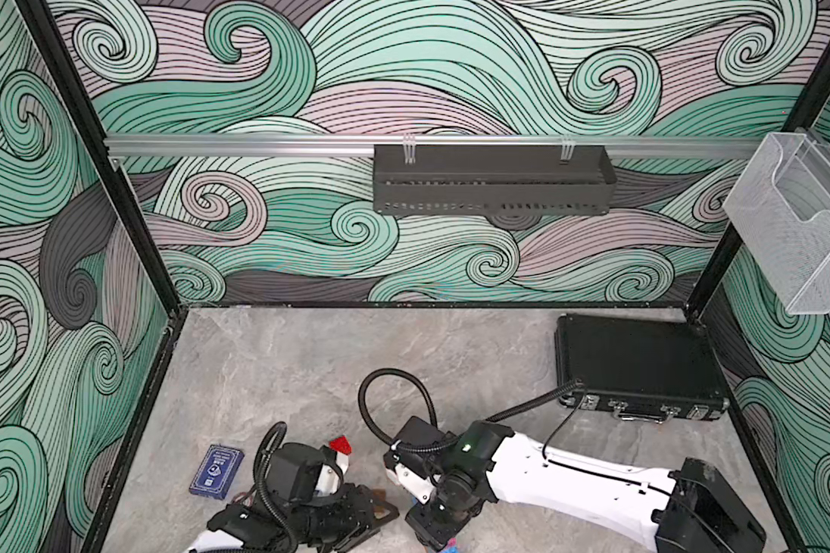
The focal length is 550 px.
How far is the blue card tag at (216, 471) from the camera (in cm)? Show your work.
Opposite edges: (206, 497), (226, 445)
Physical size ~ 9.4 cm
Apparent size = sqrt((226 - 206)**2 + (497 - 445)**2) = 56 px
Distance from the camera = focal length * physical size / apparent size = 550 * 9.4 / 56 = 92.3 cm
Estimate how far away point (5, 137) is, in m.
0.77
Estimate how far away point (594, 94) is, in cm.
91.8
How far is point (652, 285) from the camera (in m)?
1.25
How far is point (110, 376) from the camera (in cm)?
103.9
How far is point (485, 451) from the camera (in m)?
0.60
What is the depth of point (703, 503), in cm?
52.1
